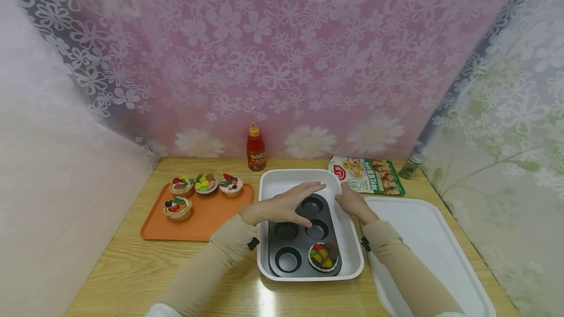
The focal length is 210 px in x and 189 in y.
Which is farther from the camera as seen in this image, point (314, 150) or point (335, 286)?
point (314, 150)

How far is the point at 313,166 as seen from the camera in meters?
0.80

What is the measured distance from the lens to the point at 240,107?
0.62m

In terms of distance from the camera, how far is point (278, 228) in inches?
23.53

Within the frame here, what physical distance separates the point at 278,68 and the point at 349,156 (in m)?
0.47

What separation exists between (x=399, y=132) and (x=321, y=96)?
0.34 metres

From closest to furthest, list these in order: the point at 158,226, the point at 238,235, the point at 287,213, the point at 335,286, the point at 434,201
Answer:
1. the point at 238,235
2. the point at 287,213
3. the point at 335,286
4. the point at 158,226
5. the point at 434,201

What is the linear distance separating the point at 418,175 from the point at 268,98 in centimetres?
63.1

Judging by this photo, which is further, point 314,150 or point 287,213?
point 314,150

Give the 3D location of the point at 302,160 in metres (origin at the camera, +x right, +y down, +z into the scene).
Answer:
(0.104, 0.009, 0.837)

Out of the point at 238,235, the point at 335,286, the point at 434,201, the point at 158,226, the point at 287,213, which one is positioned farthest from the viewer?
the point at 434,201

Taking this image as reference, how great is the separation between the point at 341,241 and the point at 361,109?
0.43 m

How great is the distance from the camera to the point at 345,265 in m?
0.53

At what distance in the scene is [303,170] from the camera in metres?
0.71

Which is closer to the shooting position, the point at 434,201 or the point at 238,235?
the point at 238,235

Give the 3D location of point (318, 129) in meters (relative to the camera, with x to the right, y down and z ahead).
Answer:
(0.140, -0.109, 0.705)

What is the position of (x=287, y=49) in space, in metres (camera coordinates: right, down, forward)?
(0.026, -0.284, 0.498)

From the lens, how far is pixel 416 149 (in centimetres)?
79.2

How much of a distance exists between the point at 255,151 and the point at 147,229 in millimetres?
411

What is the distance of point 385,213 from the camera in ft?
2.20

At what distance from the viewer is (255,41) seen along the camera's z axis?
0.49m

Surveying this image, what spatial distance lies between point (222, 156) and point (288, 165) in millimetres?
263

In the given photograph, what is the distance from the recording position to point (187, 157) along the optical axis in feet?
2.77
